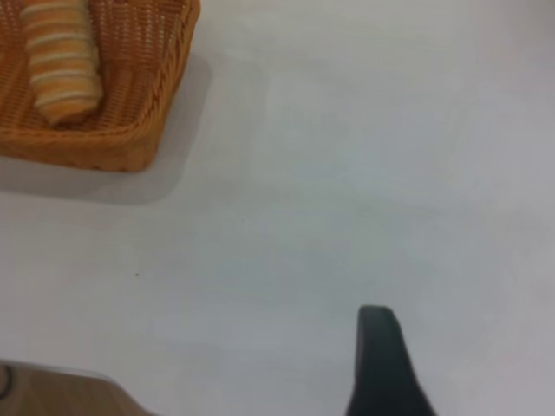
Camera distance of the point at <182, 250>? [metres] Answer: ~0.473 metres.
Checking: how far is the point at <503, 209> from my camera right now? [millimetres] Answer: ~505 millimetres.
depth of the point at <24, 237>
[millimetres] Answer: ~475 millimetres.
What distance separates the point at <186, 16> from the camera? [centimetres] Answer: ~50.2 centimetres.
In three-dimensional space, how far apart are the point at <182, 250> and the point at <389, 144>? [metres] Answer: ~0.237 metres.
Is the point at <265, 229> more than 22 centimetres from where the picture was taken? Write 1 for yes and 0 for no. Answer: 1
